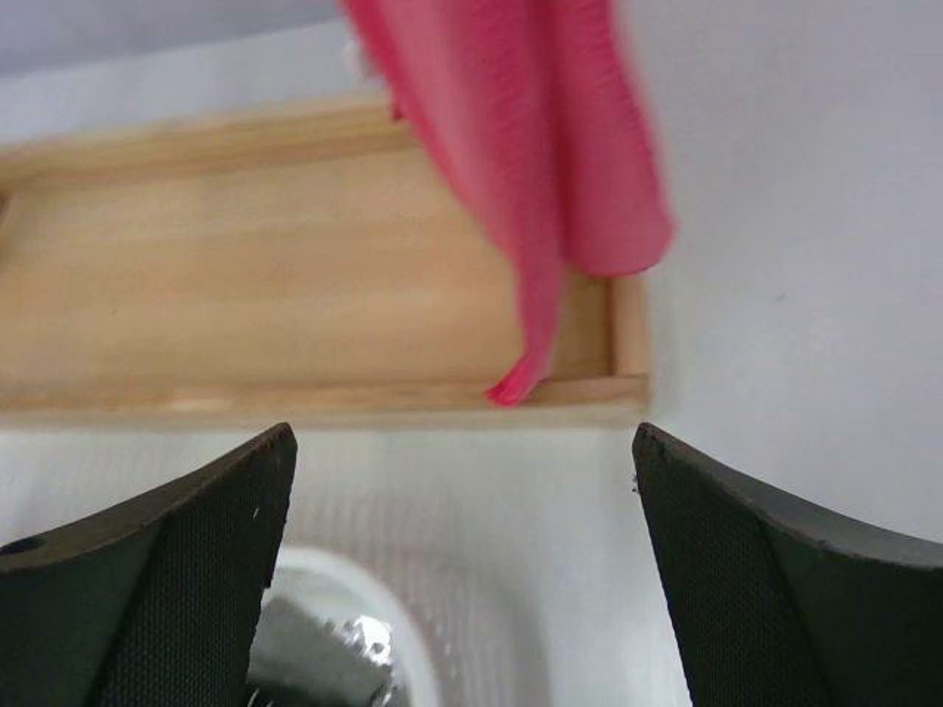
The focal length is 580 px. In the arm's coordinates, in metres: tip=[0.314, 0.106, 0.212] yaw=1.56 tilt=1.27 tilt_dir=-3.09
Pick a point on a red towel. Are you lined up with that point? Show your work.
Red towel: at (516, 92)
Spot straight below the gripper: (540, 523)
Gap right in the image ≈ 0.022 m (measured parallel to the ground, though from here the point appears left of the landing spot)
Gap up in the image ≈ 0.073 m
Image right, in the arm's axes = (cos(yaw), sin(yaw)) = (cos(1.56), sin(1.56)) = (0.011, 1.000)
Image up, in the arm's axes = (-sin(yaw), cos(yaw)) = (-1.000, 0.011)
Move = gap right · image right + gap up · image up = 0.022 · (0.011, 1.000) + 0.073 · (-1.000, 0.011) = (-0.073, 0.023) m
Target = tip + move = (0.314, 0.106) + (-0.073, 0.023) = (0.241, 0.129) m
Length of the move = √((-0.073)² + 0.023²) = 0.077 m
Lined up (within 0.02 m)? 0.077 ≥ 0.02, so no
